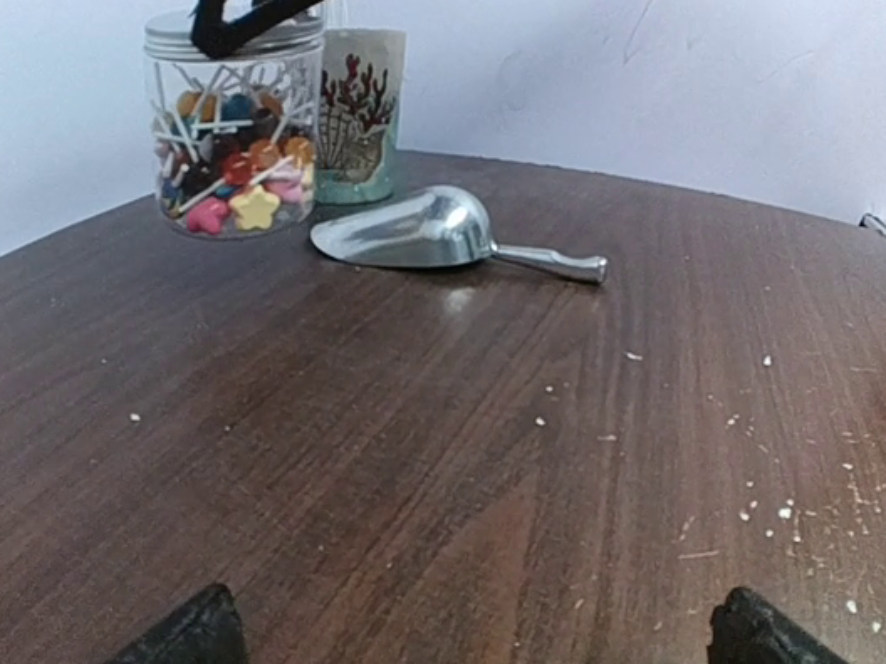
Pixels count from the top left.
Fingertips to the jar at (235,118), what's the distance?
Around 21.6 centimeters, I'd say.

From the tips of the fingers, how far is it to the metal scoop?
Looks like 24.1 centimeters.

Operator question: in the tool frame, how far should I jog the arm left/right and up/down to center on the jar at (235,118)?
To center the jar at (235,118) on the tool axis, the gripper moves 10.4 centimeters left and 8.3 centimeters up.

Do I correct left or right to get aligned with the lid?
Confirmed: left.

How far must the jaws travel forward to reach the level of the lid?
15.7 centimeters or so.

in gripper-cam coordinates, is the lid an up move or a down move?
It has to go up to point at the lid.

